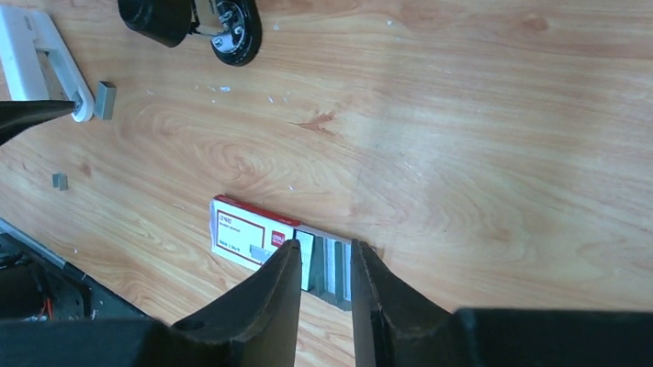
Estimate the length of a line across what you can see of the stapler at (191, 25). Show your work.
Actual span ~ 7.2 cm
Endpoints: (127, 25), (261, 25)
Apparent span = 261 - 127 = 134 px
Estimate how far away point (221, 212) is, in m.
0.26
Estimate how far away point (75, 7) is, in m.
0.32
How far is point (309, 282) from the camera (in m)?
0.23
